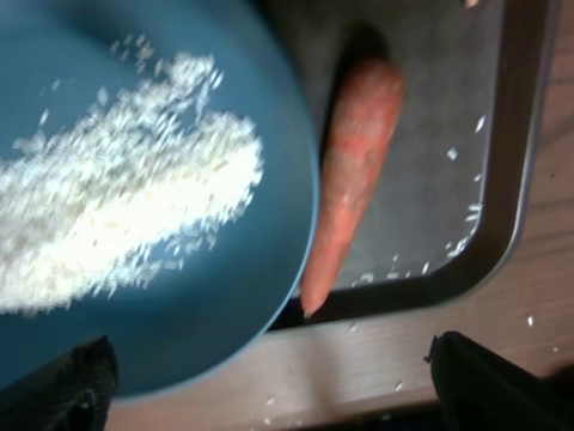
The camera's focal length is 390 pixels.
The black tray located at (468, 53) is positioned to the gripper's right.
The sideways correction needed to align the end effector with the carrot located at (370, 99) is 38 mm to the right.
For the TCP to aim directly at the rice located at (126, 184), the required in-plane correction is 64 mm to the left and 9 mm up.
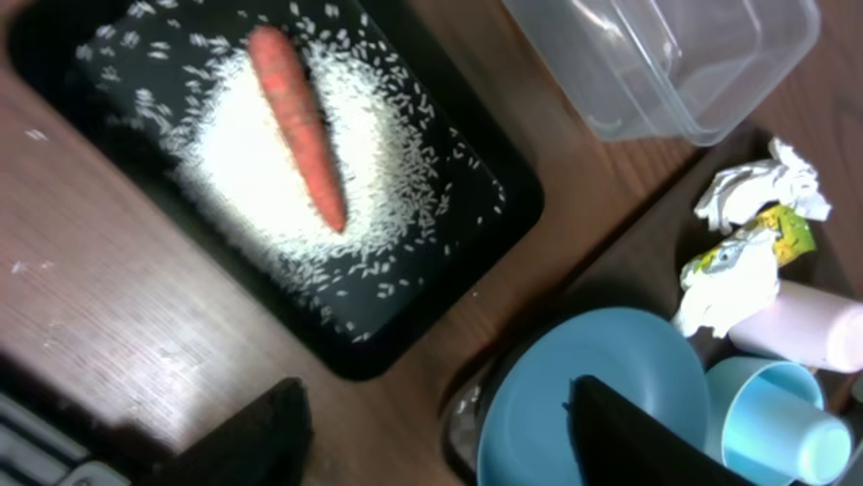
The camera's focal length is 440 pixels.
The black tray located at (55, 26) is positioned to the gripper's left.
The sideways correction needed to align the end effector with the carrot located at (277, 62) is 92 mm to the left.
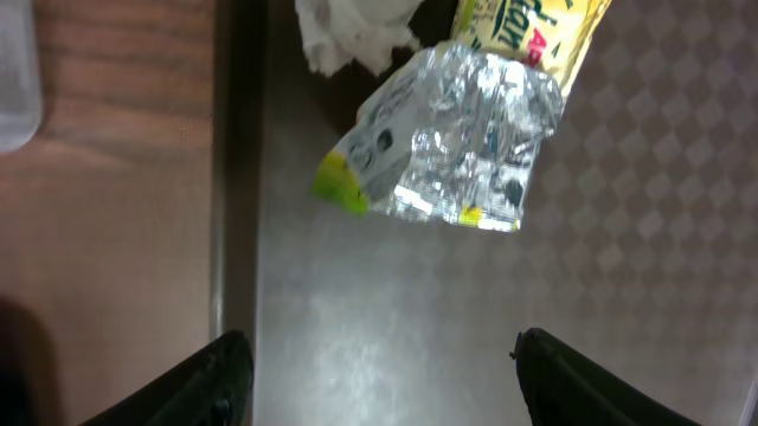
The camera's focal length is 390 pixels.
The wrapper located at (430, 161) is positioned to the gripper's right.
